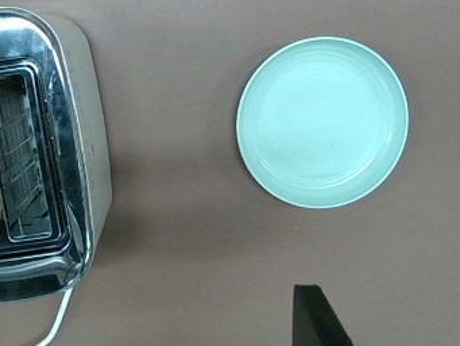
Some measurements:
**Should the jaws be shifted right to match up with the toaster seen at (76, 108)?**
no

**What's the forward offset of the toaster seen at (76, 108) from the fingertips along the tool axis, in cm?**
27.5

